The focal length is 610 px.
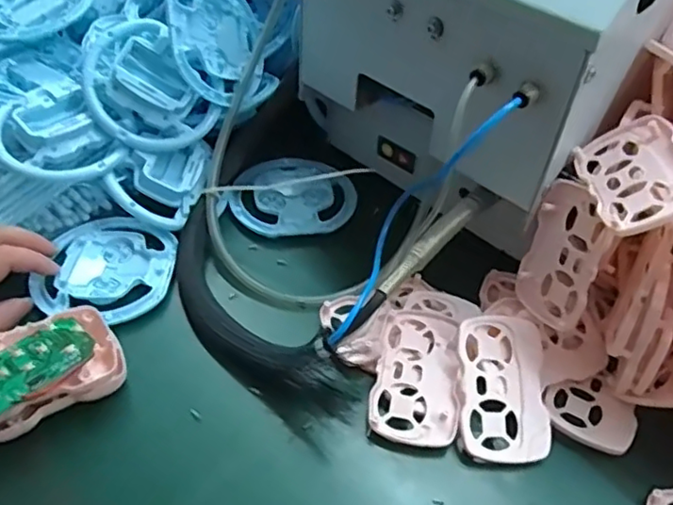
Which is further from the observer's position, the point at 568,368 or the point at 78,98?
the point at 78,98

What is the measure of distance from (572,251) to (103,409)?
1.011ft

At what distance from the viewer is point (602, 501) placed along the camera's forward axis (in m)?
0.350

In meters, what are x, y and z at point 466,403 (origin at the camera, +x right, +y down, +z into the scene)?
(0.079, 0.092, 0.371)

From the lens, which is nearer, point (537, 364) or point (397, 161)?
point (537, 364)

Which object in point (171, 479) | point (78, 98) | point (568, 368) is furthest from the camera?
point (78, 98)

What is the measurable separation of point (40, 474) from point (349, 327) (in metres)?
0.199

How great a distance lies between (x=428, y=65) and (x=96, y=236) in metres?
0.282

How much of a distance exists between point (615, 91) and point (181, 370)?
1.072 feet

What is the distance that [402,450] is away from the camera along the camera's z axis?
37.3 cm

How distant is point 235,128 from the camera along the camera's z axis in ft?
1.631

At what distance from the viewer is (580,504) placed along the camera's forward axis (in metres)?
0.350

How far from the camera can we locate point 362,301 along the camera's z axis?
14.85 inches

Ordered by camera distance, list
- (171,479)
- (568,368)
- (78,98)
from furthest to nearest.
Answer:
(78,98), (568,368), (171,479)

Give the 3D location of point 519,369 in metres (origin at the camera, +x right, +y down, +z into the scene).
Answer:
(0.115, 0.074, 0.383)

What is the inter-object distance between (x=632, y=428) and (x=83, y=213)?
43.0 cm

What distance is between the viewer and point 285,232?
0.495 meters

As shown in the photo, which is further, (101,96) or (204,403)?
(101,96)

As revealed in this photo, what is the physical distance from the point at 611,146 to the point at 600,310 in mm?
118

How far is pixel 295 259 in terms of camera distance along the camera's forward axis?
485mm

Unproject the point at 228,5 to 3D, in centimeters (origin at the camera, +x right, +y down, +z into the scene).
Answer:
(-8.9, -20.4, 50.4)

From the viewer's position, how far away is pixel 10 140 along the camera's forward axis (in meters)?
0.480

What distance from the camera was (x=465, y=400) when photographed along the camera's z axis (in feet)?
1.222
